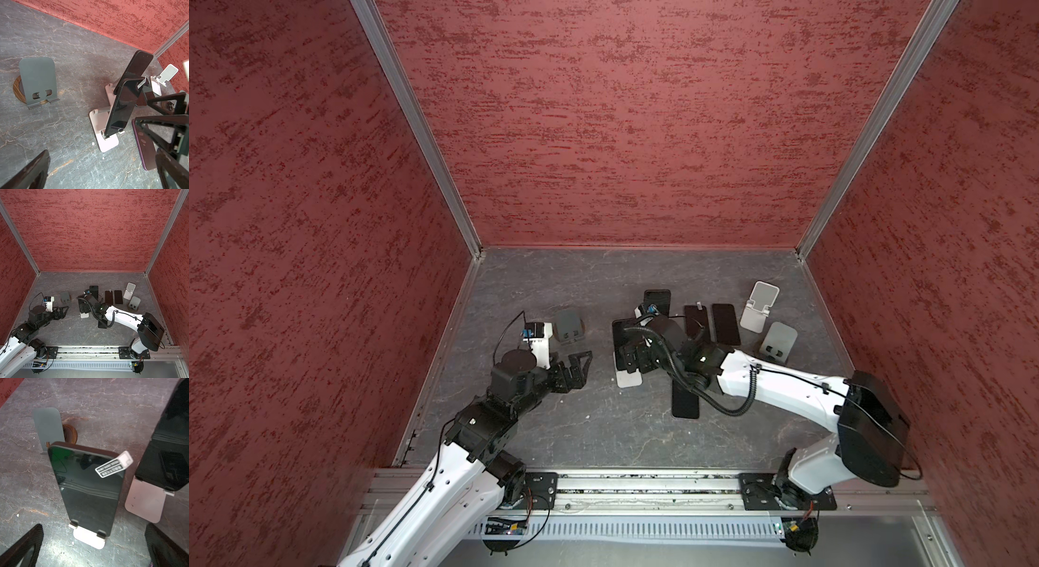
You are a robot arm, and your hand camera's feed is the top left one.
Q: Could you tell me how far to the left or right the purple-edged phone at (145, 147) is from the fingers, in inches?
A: 5.8 inches right
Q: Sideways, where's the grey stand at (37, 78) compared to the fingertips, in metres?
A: 0.139 metres left
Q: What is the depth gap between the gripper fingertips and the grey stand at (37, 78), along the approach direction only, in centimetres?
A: approx. 16.1 centimetres
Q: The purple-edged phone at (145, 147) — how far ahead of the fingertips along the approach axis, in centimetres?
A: approx. 18.1 centimetres
